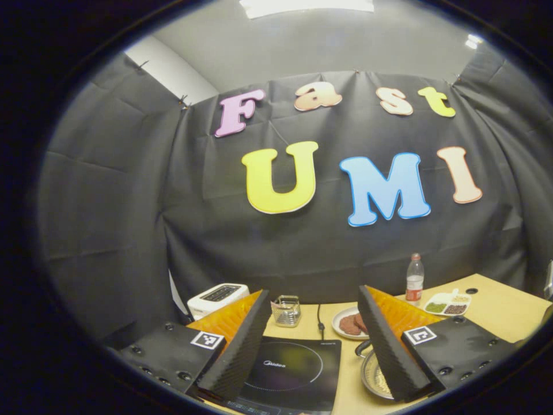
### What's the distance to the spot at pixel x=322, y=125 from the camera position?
approximately 801 mm

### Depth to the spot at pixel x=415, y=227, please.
approximately 594 mm

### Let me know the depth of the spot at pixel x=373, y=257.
approximately 646 mm

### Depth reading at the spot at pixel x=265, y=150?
approximately 842 mm

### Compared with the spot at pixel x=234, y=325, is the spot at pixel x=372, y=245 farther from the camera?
yep

